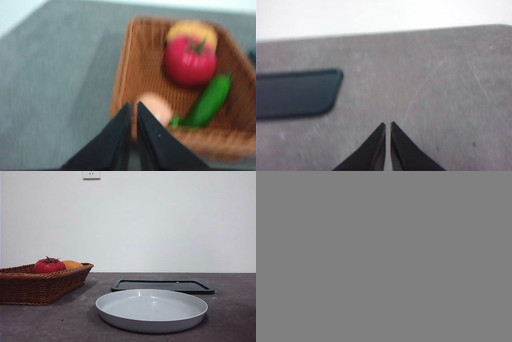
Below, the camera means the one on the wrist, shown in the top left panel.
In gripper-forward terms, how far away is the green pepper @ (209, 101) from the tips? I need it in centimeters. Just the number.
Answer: 14.3
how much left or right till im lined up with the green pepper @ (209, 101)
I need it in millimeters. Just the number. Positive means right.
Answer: 98
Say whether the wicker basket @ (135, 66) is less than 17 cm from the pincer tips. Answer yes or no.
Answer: no
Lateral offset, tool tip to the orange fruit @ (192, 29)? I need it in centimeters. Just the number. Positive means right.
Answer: 10.6
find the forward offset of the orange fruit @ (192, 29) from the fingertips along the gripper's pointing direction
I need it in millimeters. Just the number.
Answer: 284
